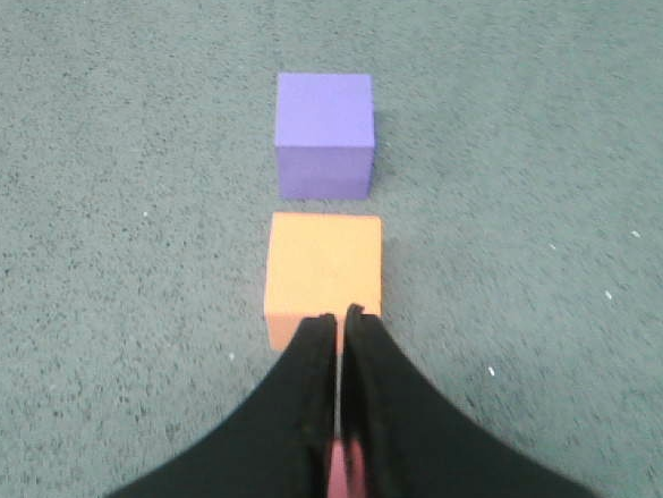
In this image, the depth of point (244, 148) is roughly 404 mm.
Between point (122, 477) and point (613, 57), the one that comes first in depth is point (122, 477).
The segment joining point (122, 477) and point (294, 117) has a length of 220 mm.
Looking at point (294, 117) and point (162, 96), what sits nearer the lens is point (294, 117).
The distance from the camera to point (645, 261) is 366 mm.
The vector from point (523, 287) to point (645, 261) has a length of 86 mm.
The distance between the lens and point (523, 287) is 355 mm.
